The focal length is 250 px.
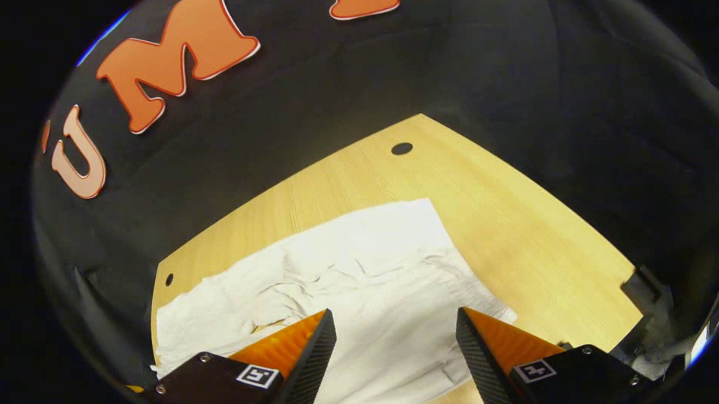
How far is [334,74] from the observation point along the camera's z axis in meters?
0.496

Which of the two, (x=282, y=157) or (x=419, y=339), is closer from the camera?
(x=419, y=339)

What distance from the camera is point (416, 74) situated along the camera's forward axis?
56.3 centimetres

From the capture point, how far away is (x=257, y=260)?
1.541 ft

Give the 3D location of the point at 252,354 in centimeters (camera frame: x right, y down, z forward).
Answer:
(-5.3, 7.9, 8.4)

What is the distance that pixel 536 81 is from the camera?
0.496m

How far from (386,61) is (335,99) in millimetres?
169

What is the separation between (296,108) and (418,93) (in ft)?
1.130

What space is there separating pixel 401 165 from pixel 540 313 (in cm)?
43.5

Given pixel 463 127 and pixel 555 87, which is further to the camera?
pixel 463 127

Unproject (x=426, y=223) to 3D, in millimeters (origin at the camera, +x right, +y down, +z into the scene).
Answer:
(108, 40, 384)

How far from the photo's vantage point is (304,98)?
20.46 inches

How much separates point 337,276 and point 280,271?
0.110m

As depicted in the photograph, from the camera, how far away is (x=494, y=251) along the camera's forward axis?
1.013 feet

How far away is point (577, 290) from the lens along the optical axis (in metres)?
0.206

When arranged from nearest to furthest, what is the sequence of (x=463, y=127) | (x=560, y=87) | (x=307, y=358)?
(x=307, y=358)
(x=560, y=87)
(x=463, y=127)

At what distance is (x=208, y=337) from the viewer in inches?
14.08

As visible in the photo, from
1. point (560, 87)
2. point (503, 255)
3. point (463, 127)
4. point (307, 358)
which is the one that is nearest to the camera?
point (307, 358)

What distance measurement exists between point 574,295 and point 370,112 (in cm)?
64.4

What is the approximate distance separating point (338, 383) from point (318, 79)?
25.48 inches

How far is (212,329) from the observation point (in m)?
0.372

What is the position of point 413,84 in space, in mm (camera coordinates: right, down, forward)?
(140, -371, 588)

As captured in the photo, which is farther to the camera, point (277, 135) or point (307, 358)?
point (277, 135)
